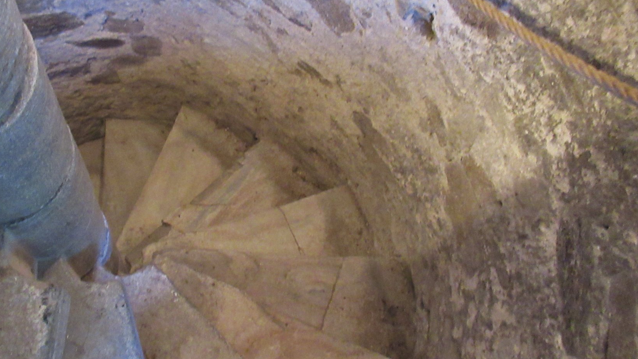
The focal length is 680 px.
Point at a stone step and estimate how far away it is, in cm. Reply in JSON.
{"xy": [318, 293], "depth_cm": 199.3}
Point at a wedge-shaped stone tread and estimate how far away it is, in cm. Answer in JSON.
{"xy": [284, 230], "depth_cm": 221.3}
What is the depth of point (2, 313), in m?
1.385
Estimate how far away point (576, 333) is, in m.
1.247
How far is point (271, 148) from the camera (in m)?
2.465
